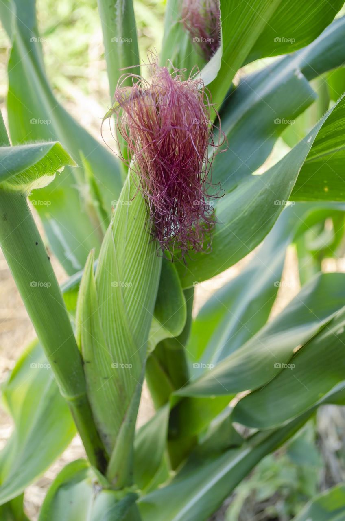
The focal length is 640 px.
Next, the distance between the corn silk tassel seen at (170,154) and the green corn husk seen at (118,325). I need it in cm. -> approximately 11.9 cm
By what amount is pixel (116,420) deeper than pixel (137,187) (cm)? -> approximately 6.1 cm
Compute the depth of the corn silk tassel seen at (170,154) in camera coordinates. I need it in cm. -> approximately 40.6 cm
